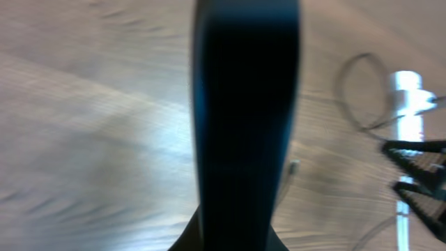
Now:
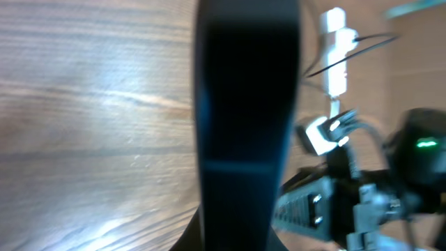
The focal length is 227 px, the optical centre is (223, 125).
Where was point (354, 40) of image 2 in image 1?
[429, 100]
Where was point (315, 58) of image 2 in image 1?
[383, 114]
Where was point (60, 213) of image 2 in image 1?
[149, 195]
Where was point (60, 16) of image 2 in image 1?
[181, 60]
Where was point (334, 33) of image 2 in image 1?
[405, 91]
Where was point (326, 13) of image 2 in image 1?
[396, 73]
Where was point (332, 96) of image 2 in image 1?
hidden
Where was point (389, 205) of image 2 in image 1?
out of view
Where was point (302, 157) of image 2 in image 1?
[364, 211]
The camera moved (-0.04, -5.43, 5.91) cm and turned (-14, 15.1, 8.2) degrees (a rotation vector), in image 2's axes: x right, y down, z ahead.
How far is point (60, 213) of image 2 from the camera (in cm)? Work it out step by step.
In image 1: (149, 195)
Lens distortion: small
With the camera's turn undone = (149, 195) rotated by (14, -15.1, -8.2) degrees = (89, 157)
Disparity in y = 157 - 213 = -56 px
Pixels from centre = 157 - 125 = 32 px
Depth = (focal length · move down - pixels from centre · move ahead) / disparity = (227 · (-5.43) - 32 · 5.91) / (-56) = (-1232.61 - 189.12) / (-56) = -1421.73 / (-56) = 25.4 cm
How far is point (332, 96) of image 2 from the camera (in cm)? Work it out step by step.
In image 1: hidden, so can't triangulate
Depth by eye ≈ 58.6 cm
